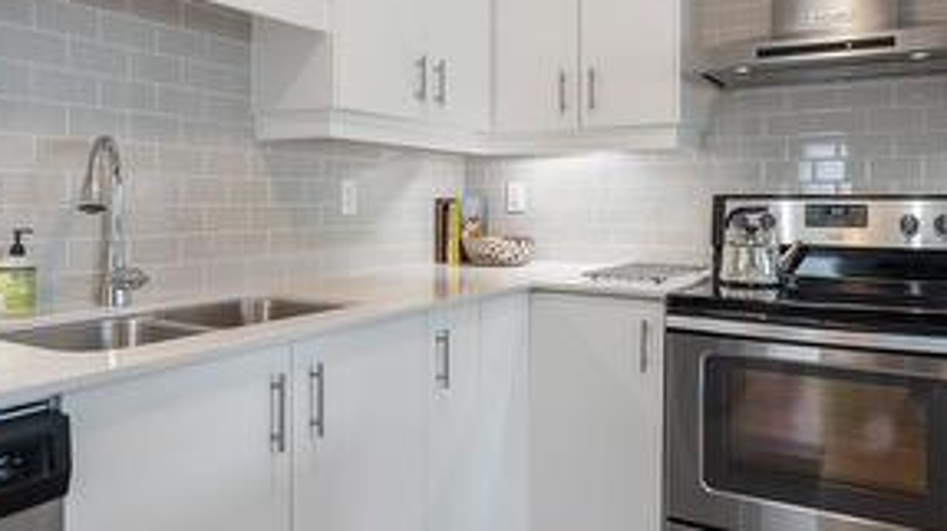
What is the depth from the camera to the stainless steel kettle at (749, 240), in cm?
229.7
